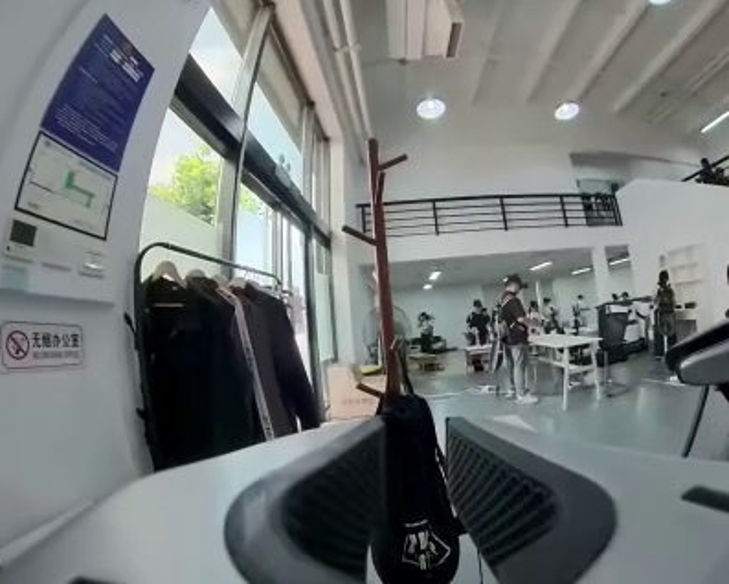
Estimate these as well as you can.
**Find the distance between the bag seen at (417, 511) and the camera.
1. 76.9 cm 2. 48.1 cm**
2

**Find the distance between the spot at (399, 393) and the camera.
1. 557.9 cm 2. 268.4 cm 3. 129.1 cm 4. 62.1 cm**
4

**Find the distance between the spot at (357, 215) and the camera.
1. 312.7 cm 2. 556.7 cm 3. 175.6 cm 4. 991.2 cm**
2

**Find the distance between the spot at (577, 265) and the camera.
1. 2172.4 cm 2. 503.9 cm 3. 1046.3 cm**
2

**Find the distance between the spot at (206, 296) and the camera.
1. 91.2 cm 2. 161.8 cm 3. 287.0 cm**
1

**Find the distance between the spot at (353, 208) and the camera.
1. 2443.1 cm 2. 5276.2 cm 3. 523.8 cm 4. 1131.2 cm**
3

